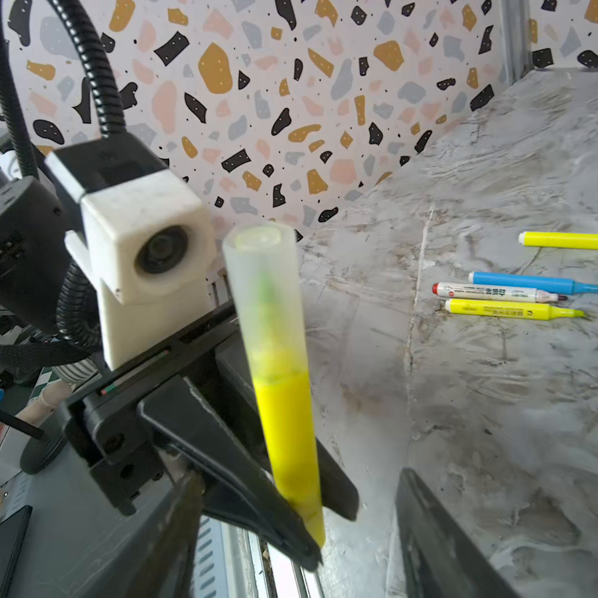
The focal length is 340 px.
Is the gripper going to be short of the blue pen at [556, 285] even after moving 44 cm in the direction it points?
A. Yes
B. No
B.
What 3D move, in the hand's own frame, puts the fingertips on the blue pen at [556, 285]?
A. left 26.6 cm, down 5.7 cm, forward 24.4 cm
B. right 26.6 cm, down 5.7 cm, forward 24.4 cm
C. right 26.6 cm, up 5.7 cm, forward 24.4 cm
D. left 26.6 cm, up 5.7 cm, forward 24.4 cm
B.
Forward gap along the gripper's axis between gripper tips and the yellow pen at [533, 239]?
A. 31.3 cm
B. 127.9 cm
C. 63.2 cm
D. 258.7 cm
A.
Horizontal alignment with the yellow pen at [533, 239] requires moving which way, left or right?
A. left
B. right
B.
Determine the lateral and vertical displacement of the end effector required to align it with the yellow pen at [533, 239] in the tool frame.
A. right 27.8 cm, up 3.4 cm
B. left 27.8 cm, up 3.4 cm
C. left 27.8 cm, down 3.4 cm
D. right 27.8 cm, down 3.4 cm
D.
